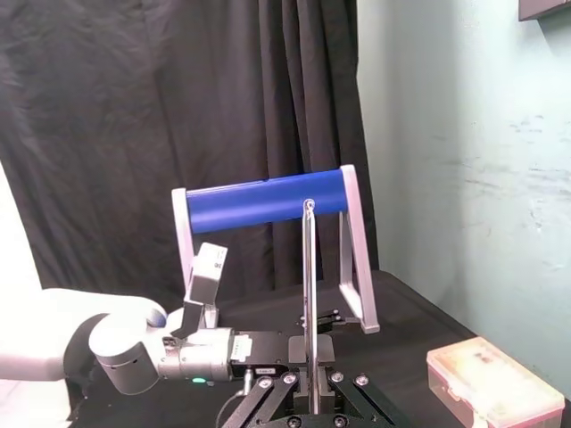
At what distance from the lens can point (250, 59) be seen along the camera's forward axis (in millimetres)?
1090

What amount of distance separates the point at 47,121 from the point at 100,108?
213 millimetres

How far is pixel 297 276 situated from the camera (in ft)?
3.771

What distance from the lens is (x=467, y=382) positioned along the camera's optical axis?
1.294 feet

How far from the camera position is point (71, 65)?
1189mm

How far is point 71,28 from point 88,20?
0.069 metres

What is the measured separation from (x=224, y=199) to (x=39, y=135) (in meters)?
1.098

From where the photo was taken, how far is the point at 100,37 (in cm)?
115.5

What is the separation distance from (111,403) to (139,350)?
0.724ft

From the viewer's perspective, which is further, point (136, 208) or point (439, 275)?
point (136, 208)

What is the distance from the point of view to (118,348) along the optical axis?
14.17 inches

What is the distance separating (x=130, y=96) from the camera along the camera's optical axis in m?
1.193

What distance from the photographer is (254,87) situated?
3.625ft

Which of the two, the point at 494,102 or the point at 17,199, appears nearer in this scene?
the point at 494,102

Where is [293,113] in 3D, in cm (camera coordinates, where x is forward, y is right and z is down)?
(106.3, 1.2, -32.1)

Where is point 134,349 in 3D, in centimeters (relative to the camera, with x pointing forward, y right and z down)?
(36.5, -16.2, 13.6)

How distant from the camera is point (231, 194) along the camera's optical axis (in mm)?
564

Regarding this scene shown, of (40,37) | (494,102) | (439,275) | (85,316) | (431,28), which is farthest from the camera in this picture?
(40,37)

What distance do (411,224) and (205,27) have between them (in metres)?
0.933

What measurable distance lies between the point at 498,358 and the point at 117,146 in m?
1.268

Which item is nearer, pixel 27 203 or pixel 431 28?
pixel 431 28

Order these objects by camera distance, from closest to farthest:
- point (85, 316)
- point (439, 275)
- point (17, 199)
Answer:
point (85, 316) → point (439, 275) → point (17, 199)

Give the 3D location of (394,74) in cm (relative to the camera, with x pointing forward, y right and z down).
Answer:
(111.9, 33.8, -46.6)
